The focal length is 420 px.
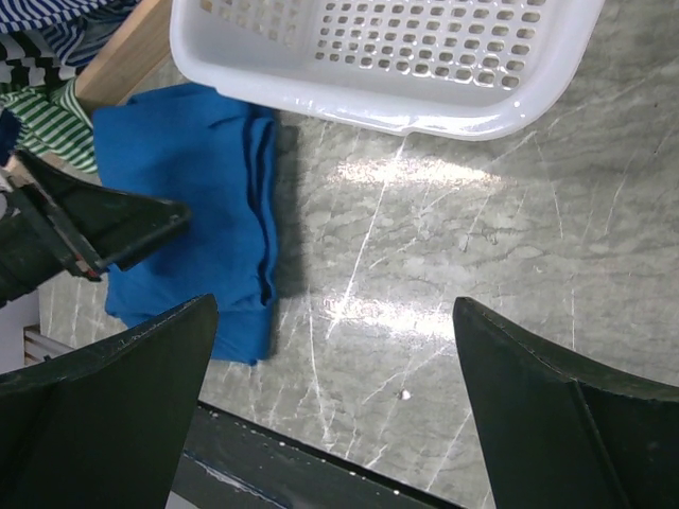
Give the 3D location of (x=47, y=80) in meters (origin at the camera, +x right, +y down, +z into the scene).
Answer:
(-0.345, -0.198, 0.474)

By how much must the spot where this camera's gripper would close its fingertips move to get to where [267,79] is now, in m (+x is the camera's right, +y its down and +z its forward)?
(-0.041, -0.120, 0.094)

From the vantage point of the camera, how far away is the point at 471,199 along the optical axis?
28.6cm

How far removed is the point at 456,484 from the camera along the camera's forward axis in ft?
0.995

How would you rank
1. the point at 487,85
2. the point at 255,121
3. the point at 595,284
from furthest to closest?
the point at 255,121
the point at 487,85
the point at 595,284

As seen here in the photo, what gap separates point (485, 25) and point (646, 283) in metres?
0.186

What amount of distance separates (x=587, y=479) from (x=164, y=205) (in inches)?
13.30

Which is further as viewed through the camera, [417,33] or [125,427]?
[417,33]

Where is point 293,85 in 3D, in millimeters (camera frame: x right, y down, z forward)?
(-30, -93, 232)

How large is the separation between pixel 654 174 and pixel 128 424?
0.271 m

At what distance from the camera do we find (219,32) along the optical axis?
0.297 m

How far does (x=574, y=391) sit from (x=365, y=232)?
26.9 centimetres

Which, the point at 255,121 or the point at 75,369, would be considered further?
the point at 255,121

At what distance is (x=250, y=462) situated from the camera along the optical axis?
422 mm

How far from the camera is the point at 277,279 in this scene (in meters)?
0.389

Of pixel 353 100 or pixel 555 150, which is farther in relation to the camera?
pixel 555 150

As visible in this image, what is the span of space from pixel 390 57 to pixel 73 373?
29.5cm

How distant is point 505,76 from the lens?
0.866 feet

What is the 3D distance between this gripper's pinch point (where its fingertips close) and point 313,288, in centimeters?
21.9

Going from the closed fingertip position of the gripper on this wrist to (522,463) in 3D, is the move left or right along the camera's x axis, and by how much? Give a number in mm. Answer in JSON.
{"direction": "right", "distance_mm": 43}

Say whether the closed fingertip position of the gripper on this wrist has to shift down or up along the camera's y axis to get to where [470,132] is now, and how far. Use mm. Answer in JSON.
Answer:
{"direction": "up", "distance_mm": 70}

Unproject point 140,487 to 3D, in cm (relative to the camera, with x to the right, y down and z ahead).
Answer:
(-4.8, 5.5, 9.6)

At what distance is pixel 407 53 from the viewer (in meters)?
0.301

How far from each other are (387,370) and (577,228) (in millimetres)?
172

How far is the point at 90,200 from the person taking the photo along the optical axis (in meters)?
0.313

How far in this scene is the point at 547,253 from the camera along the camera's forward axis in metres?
0.261

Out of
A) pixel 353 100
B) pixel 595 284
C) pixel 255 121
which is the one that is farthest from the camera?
pixel 255 121
